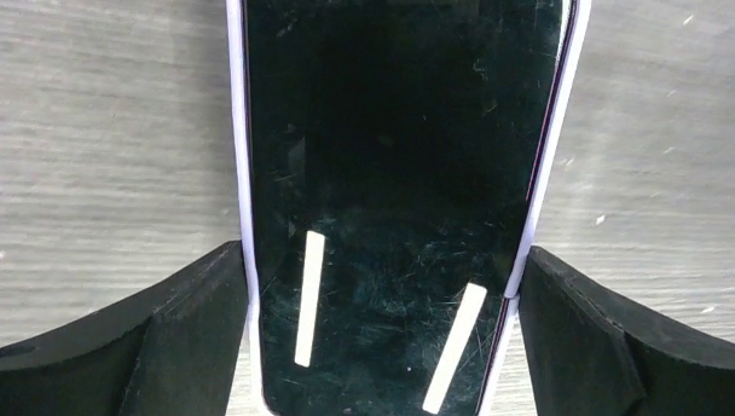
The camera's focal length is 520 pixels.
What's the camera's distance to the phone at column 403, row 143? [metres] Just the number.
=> 0.118
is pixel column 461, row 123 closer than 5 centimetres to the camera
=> No
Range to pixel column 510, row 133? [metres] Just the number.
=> 0.117
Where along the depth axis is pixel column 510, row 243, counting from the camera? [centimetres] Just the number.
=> 13.1
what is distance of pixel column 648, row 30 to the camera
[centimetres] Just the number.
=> 17.1
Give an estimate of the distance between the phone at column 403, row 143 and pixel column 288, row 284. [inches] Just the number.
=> 1.9
